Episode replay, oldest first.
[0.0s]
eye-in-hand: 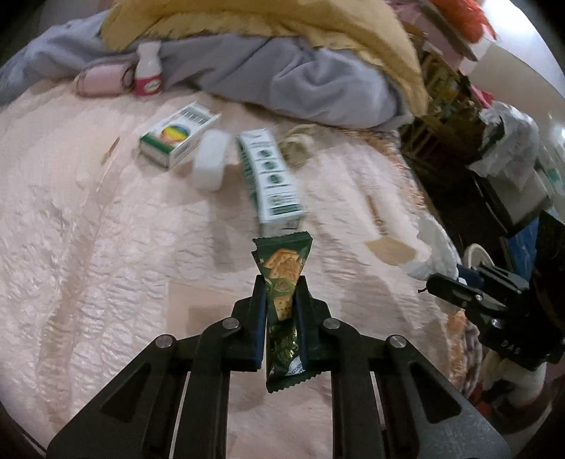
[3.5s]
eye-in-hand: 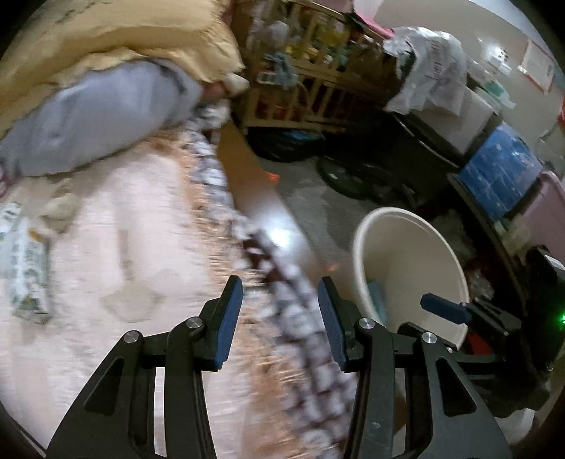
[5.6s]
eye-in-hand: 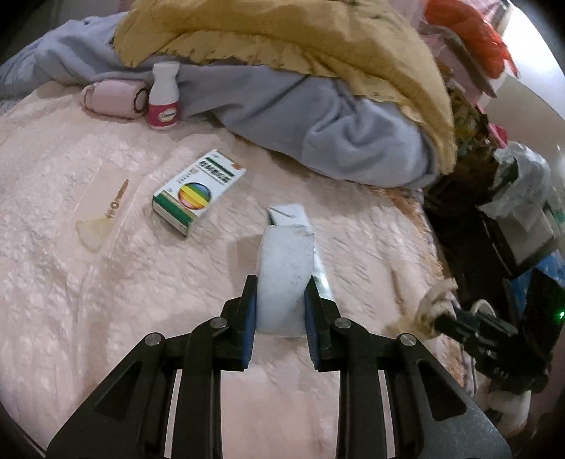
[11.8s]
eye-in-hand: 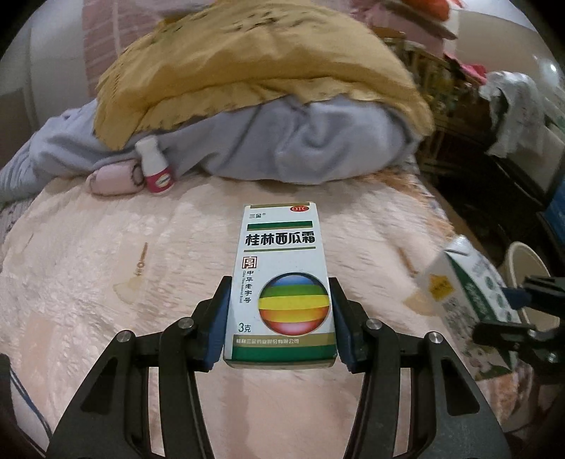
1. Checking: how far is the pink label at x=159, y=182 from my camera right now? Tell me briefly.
Close to 346 mm.
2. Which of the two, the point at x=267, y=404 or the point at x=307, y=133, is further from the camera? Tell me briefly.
Probably the point at x=307, y=133.
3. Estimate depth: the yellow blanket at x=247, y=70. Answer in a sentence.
It's about 267 mm away.
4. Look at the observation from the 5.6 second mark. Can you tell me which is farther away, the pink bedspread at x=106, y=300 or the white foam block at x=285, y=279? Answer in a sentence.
The pink bedspread is deeper.
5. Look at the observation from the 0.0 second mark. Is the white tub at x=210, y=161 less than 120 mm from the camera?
no
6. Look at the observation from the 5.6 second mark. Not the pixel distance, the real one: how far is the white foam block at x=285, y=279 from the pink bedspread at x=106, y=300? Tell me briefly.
Roughly 154 mm in a straight line.
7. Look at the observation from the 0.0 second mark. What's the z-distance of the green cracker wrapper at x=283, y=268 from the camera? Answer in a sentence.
The green cracker wrapper at x=283, y=268 sits about 118 mm away.
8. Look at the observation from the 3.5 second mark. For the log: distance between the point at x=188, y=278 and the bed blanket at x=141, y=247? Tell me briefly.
Best guess: 63 mm.
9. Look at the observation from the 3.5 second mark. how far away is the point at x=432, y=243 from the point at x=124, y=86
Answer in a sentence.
They're about 569 mm apart.
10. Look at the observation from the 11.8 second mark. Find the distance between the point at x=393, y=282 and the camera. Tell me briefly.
Approximately 228 mm.
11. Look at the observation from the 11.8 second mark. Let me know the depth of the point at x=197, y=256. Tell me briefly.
Somewhere near 265 mm.
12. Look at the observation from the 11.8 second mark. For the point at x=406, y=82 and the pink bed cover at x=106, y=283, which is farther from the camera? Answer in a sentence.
The point at x=406, y=82 lies farther out.
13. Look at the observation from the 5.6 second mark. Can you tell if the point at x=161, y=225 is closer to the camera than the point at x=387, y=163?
yes
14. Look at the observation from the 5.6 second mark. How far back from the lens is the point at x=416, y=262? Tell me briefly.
Roughly 277 mm.
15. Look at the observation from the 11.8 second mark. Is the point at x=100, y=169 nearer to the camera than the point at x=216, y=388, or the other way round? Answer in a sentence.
It's the point at x=216, y=388.
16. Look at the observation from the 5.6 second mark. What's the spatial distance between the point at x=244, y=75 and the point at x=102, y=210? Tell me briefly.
About 239 mm.
